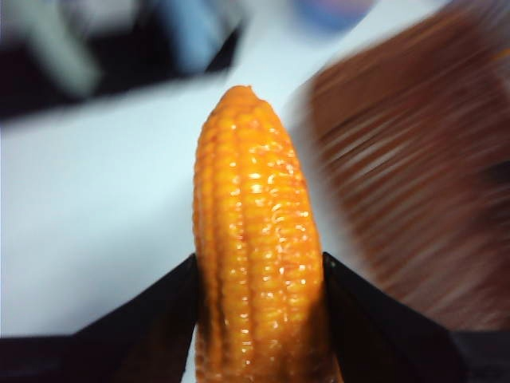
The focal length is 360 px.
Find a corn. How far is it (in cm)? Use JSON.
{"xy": [256, 255], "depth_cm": 10.6}
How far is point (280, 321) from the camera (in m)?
0.103
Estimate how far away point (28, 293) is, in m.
0.327
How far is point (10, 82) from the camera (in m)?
0.415
